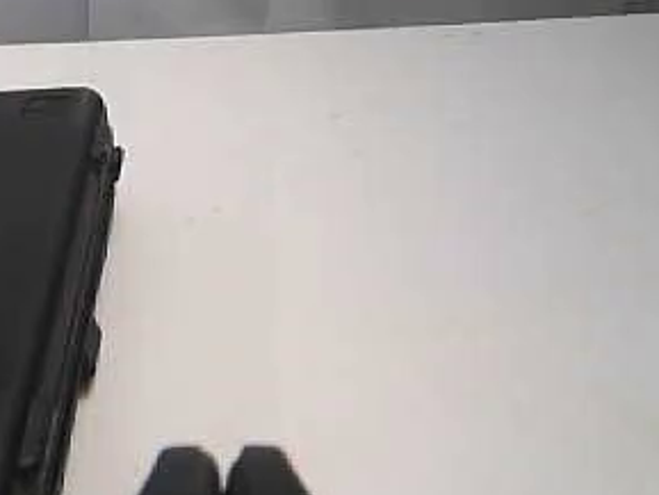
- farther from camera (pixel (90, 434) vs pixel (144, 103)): Pixel (144, 103).
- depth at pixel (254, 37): 0.681 m.
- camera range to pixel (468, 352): 0.431 m.
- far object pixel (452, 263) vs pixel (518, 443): Pixel (452, 263).
